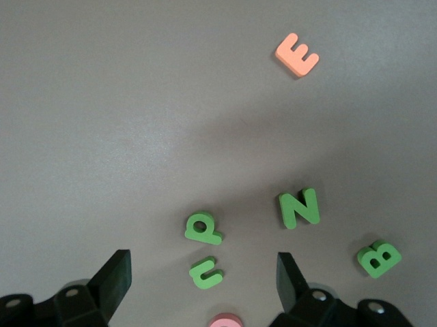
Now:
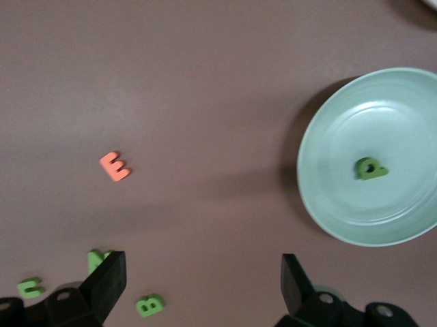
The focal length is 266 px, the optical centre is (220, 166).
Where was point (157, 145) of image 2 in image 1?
[350, 9]
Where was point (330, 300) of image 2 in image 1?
on the gripper
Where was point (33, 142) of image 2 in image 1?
[180, 52]
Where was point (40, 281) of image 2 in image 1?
[216, 258]
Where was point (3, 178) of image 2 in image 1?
[147, 114]
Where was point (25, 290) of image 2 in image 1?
[201, 274]
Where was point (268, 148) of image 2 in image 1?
out of view
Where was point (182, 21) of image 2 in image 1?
out of view
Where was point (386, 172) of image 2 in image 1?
out of view
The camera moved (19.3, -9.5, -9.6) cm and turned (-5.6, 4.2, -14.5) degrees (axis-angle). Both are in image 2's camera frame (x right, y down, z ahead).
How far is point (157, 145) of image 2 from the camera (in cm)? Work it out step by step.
Same point in image 1: (350, 9)
Lens distortion: small
With the camera's turn undone = (350, 9) rotated by (5.6, -4.2, 14.5) degrees = (372, 16)
Parallax in x = 372 - 157 = 215 px
Pixels from centre = 372 - 220 = 152 px
Depth = (focal length · move right - pixels from centre · move ahead) / parallax = (266 · 19.3 - 152 · (-9.6)) / 215 = (5133.8 - (-1459.2)) / 215 = 6593 / 215 = 30.7 cm
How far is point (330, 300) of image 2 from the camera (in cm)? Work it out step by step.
Same point in image 1: it moves with the camera, so can't triangulate
Depth by eye ≈ 10.2 cm
